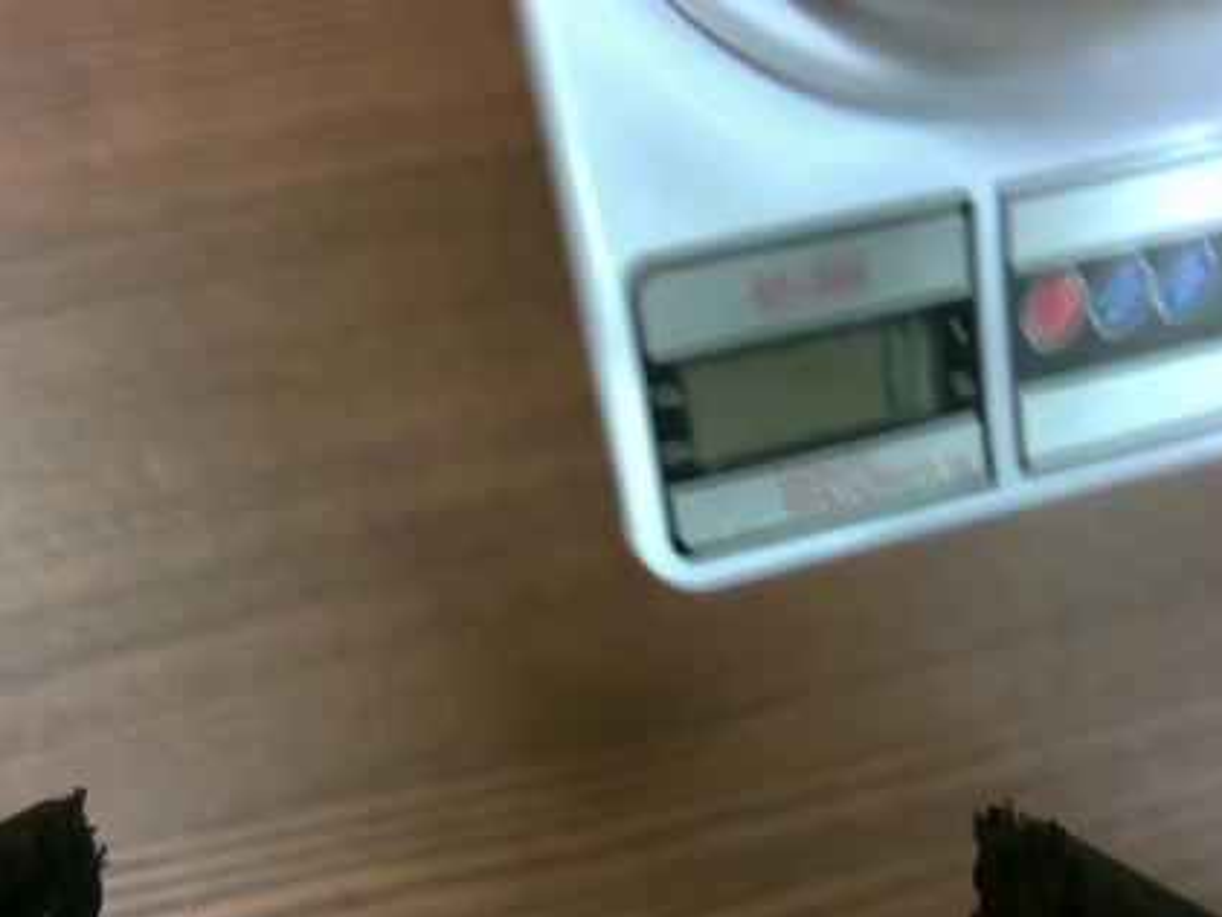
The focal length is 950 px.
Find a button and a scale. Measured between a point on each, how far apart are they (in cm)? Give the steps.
Button: at (1055, 317), depth ~ 18.1 cm
Scale: at (944, 216), depth ~ 17.3 cm
Offset in the image plane ~ 3.0 cm
Depth offset = 18.1 - 17.3 = 0.8 cm
Total distance = sqrt(offset in the image plane**2 + depth offset**2) = sqrt(3.0**2 + 0.8**2) = 3.1 cm
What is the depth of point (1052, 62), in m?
0.17
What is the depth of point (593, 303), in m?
0.17
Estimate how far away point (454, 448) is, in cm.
18.5
